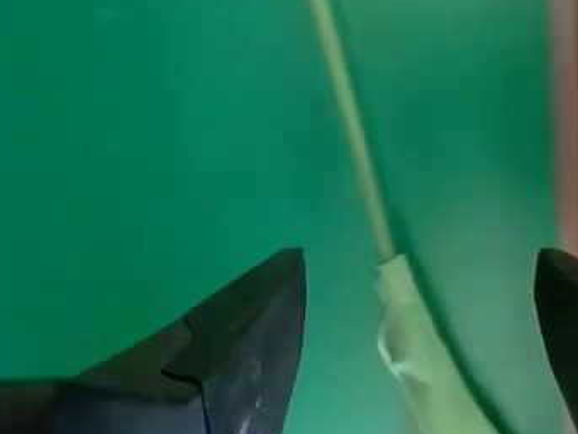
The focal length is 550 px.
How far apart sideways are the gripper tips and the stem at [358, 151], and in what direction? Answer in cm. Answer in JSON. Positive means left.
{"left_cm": 1.4}
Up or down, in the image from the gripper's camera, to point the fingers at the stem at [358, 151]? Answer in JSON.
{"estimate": "up"}
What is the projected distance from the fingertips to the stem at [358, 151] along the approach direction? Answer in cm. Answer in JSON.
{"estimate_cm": 3.6}
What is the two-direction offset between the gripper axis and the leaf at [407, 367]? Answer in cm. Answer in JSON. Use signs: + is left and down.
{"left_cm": 0.1, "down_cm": 4.2}
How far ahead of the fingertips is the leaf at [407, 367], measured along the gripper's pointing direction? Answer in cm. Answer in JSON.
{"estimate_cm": 2.5}
